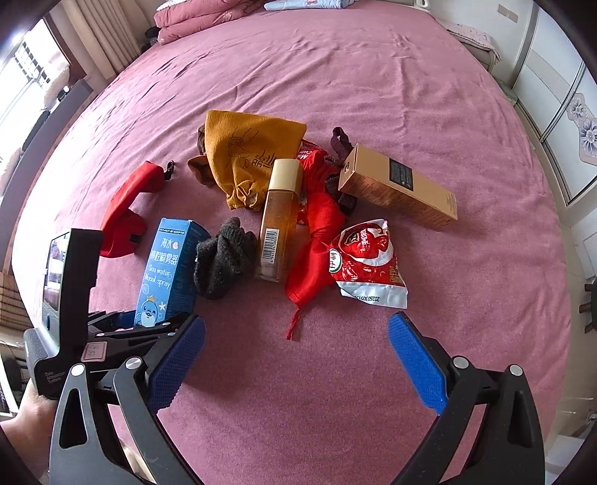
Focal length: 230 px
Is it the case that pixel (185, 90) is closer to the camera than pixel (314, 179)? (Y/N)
N
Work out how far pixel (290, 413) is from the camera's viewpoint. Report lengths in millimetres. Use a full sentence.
Measured from the camera, pixel (290, 413) is 178mm away.
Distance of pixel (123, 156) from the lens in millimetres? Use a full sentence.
From the look of it, pixel (123, 156) is 356mm from the camera.
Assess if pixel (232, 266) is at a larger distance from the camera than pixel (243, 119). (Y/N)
N
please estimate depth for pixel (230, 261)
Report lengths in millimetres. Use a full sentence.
In camera coordinates, pixel (230, 261) has a depth of 191mm.
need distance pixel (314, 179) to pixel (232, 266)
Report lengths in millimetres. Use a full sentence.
The straight-line distance between pixel (314, 179) and pixel (232, 266) is 118mm.
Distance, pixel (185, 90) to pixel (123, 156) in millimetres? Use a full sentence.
Pixel (123, 156) lies at a distance from pixel (185, 90) of about 222mm.
